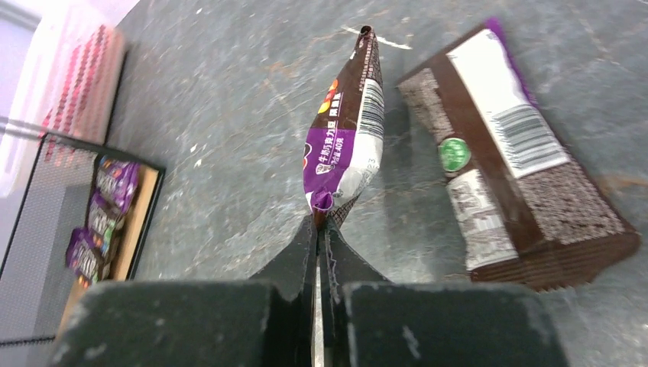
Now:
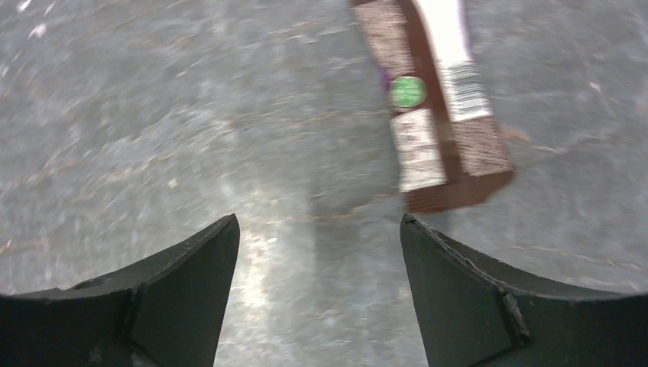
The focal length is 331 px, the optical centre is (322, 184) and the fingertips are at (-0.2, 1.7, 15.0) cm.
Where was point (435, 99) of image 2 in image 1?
[484, 156]
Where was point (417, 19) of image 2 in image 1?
[457, 78]
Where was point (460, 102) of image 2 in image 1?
[517, 153]
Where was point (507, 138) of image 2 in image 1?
[612, 186]
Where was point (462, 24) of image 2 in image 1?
[511, 69]
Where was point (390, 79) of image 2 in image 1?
[437, 145]
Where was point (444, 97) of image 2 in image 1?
[500, 152]
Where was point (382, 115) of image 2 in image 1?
[441, 184]
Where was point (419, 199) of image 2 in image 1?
[490, 279]
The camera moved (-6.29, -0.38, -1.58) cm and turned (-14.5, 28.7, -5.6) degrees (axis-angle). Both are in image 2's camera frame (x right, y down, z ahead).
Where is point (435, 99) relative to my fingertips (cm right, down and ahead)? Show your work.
Match in image 1: (484, 156)
Lens distortion: small
Corrected for the turn = (484, 156) rotated by (14.5, -28.7, 5.6) degrees = (315, 82)
Parallax in x = 315 − 435 = -120 px
Pixels from centre = 315 − 322 = -7 px
Depth = (focal length × move right − pixels from centre × move ahead) / parallax = (331 × (-6.29) − (-7) × (-1.58)) / (-120) = (-2081.99 − 11.06) / (-120) = -2093.05 / (-120) = 17.4 cm
Right of the camera = (x − centre x) × depth / focal length = (435 − 322) × 17.4 / 331 = 5.9 cm
Down from the camera = (y − centre y) × depth / focal length = (99 − 184) × 17.4 / 331 = -4.5 cm
Offset = (right, down, depth) − fingertips = (5.9, -4.5, 17.4) − (-0.2, 1.7, 15.0) = (6.1, -6.2, 2.4) cm
Is that point where the fingertips would close? no
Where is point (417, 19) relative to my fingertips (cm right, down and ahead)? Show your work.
Match in image 1: (457, 78)
Lens distortion: small
Corrected for the turn = (457, 78) rotated by (14.5, -28.7, 5.6) degrees = (303, -6)
Parallax in x = 303 − 417 = -114 px
Pixels from centre = 303 − 322 = -19 px
Depth = (focal length × move right − pixels from centre × move ahead) / parallax = (331 × (-6.29) − (-19) × (-1.58)) / (-114) = (-2081.99 − 30.02) / (-114) = -2112.01 / (-114) = 18.5 cm
Right of the camera = (x − centre x) × depth / focal length = (417 − 322) × 18.5 / 331 = 5.3 cm
Down from the camera = (y − centre y) × depth / focal length = (19 − 184) × 18.5 / 331 = -9.2 cm
Offset = (right, down, depth) − fingertips = (5.3, -9.2, 18.5) − (-0.2, 1.7, 15.0) = (5.5, -10.9, 3.5) cm
Is that point where the fingertips would close? no
